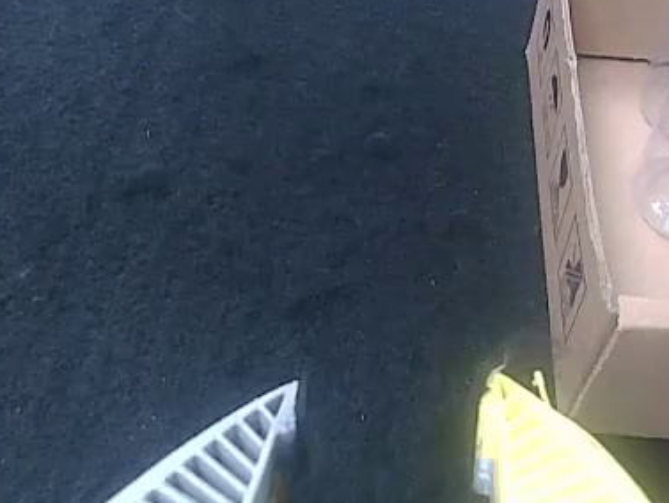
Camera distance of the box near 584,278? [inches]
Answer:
around 6.9 inches
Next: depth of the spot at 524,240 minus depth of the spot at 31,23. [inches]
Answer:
around -1.8 inches
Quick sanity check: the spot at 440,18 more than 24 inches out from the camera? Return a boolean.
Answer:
false
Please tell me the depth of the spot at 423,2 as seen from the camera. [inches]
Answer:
around 11.3 inches
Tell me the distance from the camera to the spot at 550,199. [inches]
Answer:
around 8.7 inches
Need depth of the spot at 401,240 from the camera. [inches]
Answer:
around 9.0 inches
